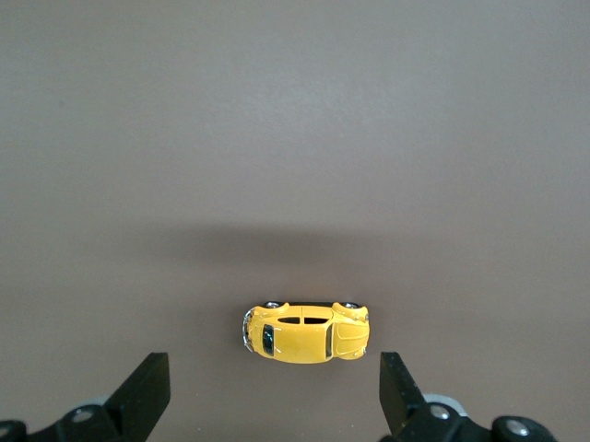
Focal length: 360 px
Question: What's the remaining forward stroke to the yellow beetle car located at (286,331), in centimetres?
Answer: Something like 12.2 cm.

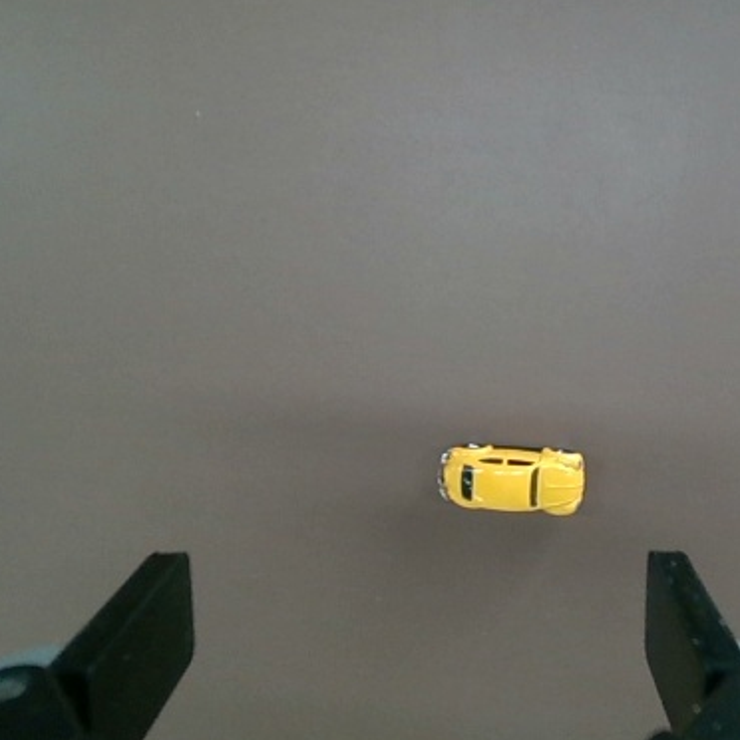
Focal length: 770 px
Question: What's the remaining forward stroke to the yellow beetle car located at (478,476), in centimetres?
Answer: Something like 39.5 cm.

